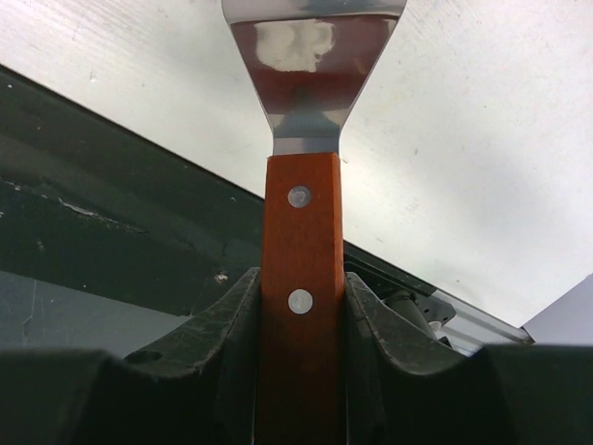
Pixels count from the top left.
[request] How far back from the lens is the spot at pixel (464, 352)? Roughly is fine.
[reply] Looks like 23 inches.
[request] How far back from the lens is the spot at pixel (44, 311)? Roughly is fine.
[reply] Looks like 13 inches.
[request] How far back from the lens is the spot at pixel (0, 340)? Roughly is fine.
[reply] Looks like 13 inches.
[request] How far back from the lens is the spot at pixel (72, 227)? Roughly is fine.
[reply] Looks like 11 inches.
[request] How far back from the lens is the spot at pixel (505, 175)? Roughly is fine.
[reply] Looks like 14 inches.
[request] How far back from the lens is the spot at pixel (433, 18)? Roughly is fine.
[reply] Looks like 10 inches.
